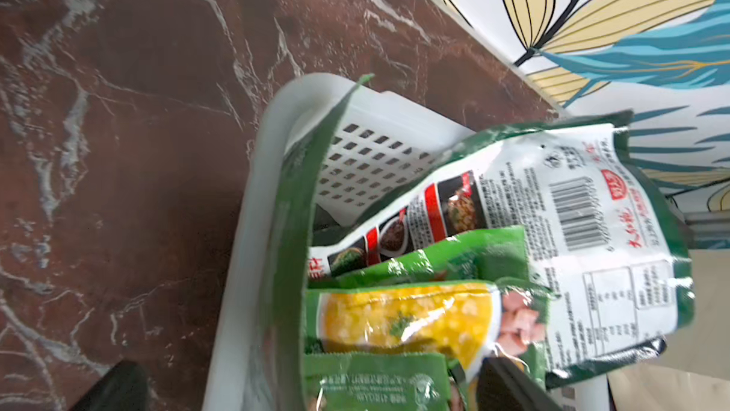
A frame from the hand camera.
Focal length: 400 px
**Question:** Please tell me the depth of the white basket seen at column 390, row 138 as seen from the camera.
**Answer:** 0.187 m.

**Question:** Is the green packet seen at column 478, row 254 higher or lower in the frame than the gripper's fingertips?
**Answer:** The green packet seen at column 478, row 254 is higher in the frame.

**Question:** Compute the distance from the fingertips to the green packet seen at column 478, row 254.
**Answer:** The gap is 0.097 m.

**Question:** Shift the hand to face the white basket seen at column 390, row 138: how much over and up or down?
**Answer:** Jog 0.037 m to the right and 0.006 m up.

